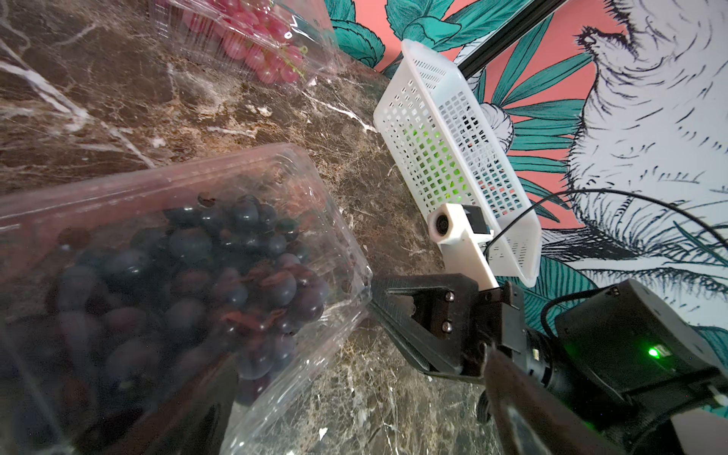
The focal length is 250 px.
### Looking at this photo, what's the depth of the point at (574, 196)?
0.499 meters.

### What's the depth of the point at (174, 96) in this frame?
0.208 meters.

### What's the camera depth reading for the point at (476, 340)?
0.162 meters.

### Nearer to camera: the point at (282, 434), or the point at (374, 345)?
The point at (282, 434).

### distance from camera to the point at (637, 285)?
0.157 meters.

### what is distance of the point at (132, 91) to the camera
0.188 meters.

